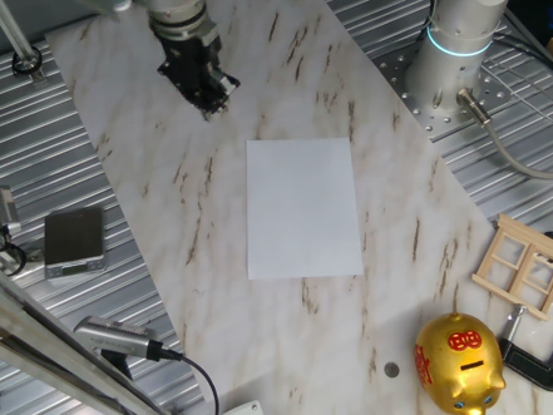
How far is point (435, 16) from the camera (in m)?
1.053
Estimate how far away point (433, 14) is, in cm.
106.4
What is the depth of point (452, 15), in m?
1.010
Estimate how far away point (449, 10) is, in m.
1.008
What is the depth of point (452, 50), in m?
1.073
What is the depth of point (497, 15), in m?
1.005
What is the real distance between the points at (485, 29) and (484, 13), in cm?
4.5
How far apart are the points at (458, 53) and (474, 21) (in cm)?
8.1
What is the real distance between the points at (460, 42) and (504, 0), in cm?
10.4
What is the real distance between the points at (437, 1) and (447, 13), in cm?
3.7
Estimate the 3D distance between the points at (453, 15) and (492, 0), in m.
0.072
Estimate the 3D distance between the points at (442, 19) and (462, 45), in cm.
6.2
